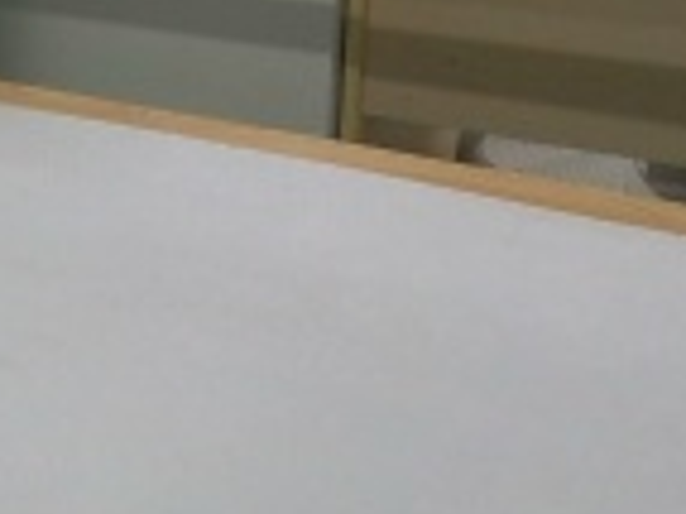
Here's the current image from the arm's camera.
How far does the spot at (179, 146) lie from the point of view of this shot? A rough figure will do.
497 millimeters
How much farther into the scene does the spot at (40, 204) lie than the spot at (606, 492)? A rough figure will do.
152 millimeters
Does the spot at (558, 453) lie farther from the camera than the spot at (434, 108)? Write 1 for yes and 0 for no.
0
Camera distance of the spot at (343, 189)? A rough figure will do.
459 millimeters
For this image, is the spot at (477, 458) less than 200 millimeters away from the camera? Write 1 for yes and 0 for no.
0
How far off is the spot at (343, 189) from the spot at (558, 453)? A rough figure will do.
202 millimeters
